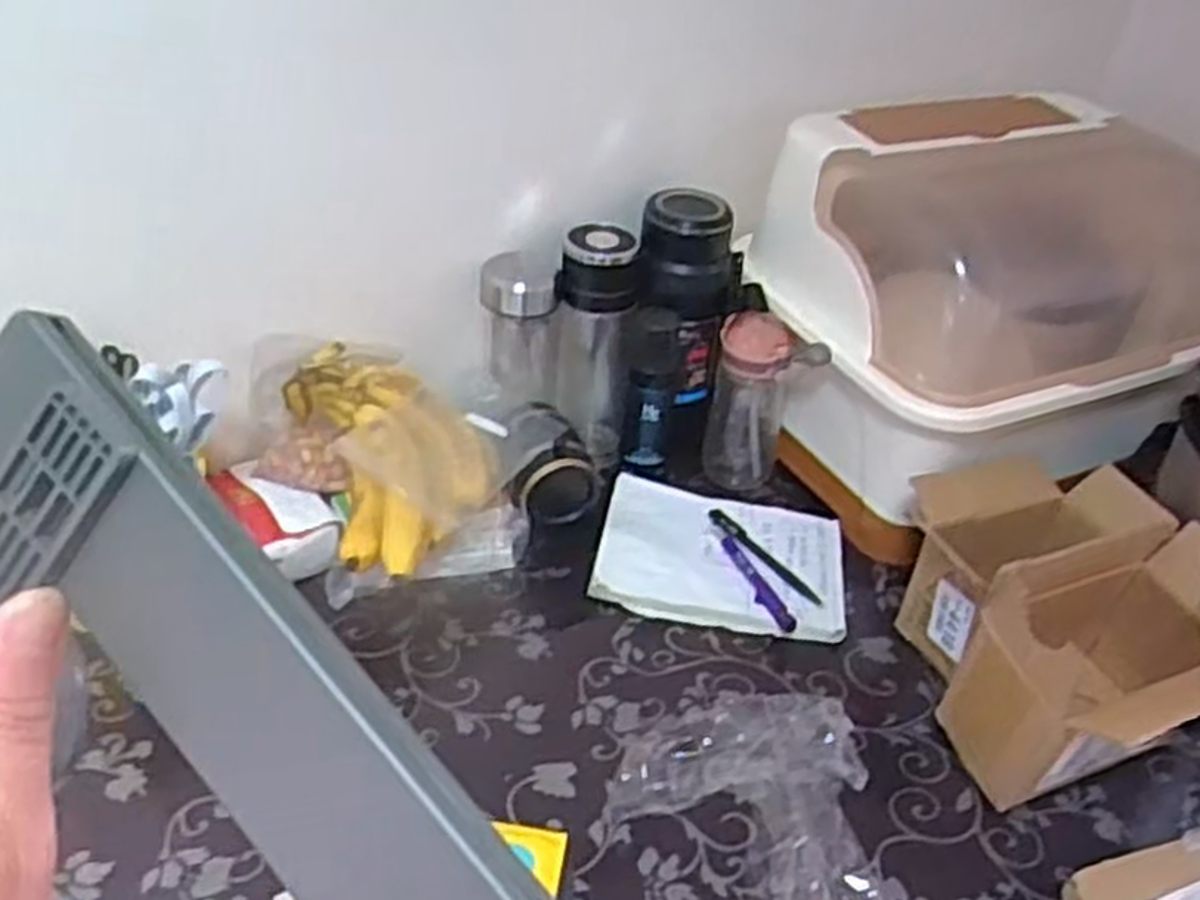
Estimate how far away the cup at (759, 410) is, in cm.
102.0
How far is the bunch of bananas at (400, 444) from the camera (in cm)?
88.1
